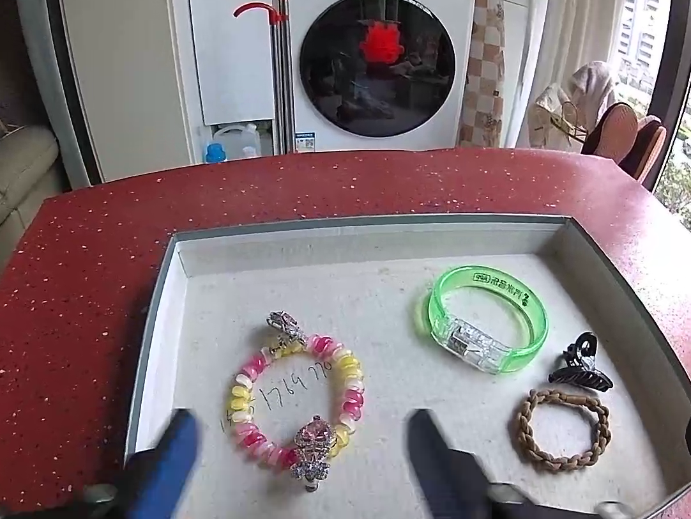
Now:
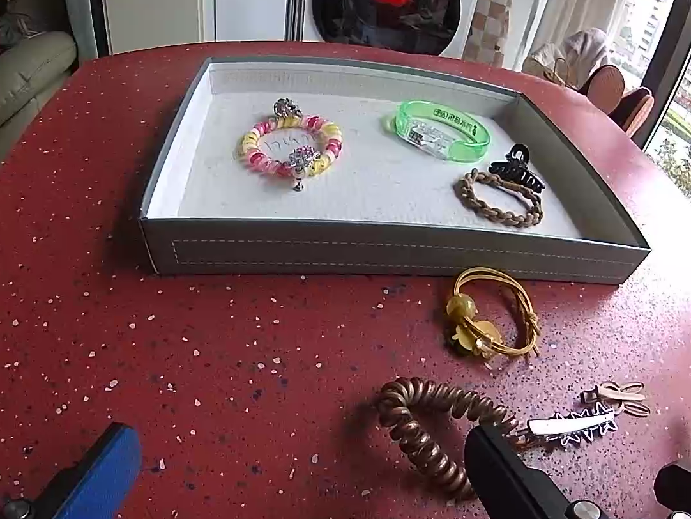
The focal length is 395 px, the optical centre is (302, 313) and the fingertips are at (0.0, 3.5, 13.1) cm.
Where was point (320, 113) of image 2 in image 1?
[330, 321]
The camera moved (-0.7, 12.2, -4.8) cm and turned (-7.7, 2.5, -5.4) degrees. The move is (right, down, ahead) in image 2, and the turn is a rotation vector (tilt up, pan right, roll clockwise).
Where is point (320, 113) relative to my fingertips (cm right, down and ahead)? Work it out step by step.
In image 1: (330, 321)
Lens distortion: too large to triangulate
Estimated depth ≈ 27.5 cm
Right of the camera ≈ 1.4 cm
Down from the camera ≈ -15.4 cm
From the fingertips = (right, down, depth) - fingertips = (1.4, -15.4, 27.5) - (0.0, 3.5, 13.1) = (1.4, -18.9, 14.4) cm
Is that point where the fingertips would close? no
